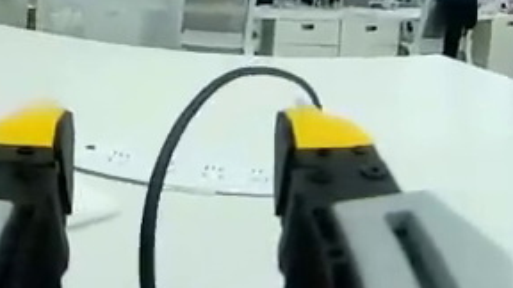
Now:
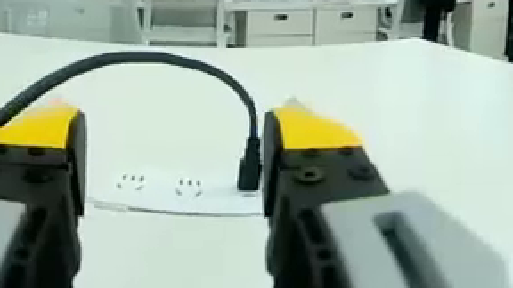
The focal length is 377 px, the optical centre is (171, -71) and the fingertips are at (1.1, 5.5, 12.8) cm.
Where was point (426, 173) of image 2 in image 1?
[439, 177]
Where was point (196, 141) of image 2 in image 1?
[225, 140]
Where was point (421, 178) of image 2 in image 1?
[433, 181]
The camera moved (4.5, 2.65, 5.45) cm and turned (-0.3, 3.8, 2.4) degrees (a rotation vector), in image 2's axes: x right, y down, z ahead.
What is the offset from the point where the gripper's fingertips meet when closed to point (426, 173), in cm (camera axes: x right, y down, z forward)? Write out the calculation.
In image 1: (439, 177)
Lens distortion: too large to triangulate
Estimated depth ~ 19.1 cm
Right of the camera ~ 19.5 cm
Down from the camera ~ 18.7 cm
Offset = (right, down, depth) - fingertips = (19.5, 18.7, 19.1) - (1.1, 5.5, 12.8) = (18.4, 13.2, 6.3) cm
Between the fingers? no
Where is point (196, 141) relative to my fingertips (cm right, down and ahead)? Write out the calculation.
In image 1: (225, 140)
Lens distortion: too large to triangulate
Estimated depth ~ 30.5 cm
Right of the camera ~ 2.4 cm
Down from the camera ~ 19.4 cm
Offset = (right, down, depth) - fingertips = (2.4, 19.4, 30.5) - (1.1, 5.5, 12.8) = (1.3, 13.9, 17.7) cm
Between the fingers? no
